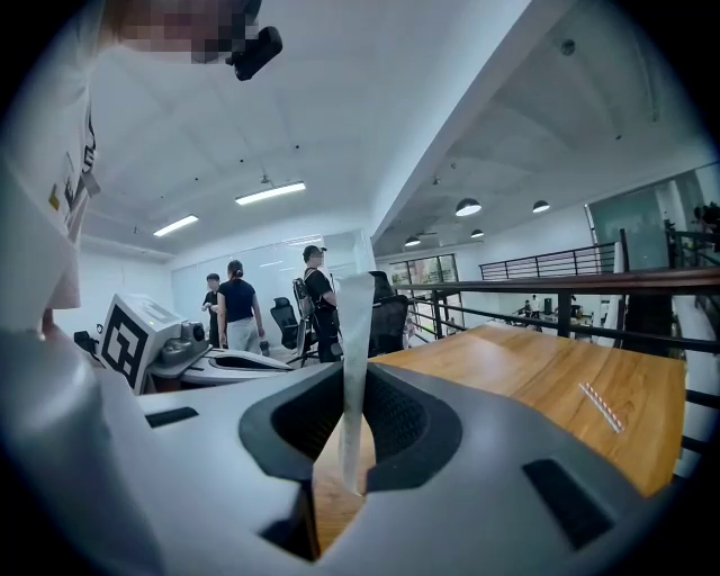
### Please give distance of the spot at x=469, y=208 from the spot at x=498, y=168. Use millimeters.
2384 mm

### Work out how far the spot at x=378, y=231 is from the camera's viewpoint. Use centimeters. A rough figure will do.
345 cm

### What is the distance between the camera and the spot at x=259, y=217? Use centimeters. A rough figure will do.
354 cm

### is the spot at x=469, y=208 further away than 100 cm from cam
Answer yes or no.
yes

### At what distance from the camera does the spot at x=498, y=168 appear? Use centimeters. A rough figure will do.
324 cm

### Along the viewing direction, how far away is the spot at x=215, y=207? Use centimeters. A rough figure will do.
318 cm

